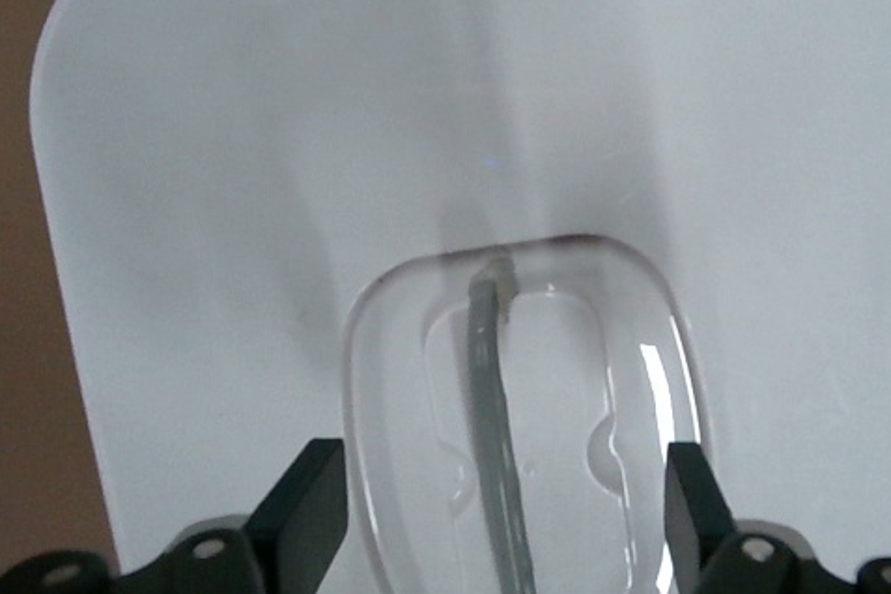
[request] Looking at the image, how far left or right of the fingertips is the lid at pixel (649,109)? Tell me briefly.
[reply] Roughly 36 mm to the right.
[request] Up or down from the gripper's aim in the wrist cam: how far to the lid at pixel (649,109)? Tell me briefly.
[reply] Around 89 mm up, I think.
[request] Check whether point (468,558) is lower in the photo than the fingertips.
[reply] Yes.
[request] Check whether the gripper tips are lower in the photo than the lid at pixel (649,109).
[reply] Yes.
